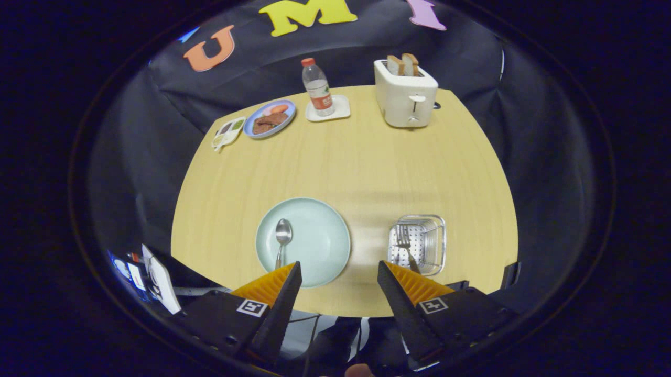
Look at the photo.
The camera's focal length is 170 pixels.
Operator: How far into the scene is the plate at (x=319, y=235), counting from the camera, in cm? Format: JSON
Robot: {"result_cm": 31.8}
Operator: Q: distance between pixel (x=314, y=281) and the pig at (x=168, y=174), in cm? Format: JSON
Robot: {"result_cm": null}
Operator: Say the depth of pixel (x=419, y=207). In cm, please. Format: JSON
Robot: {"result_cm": 31.7}
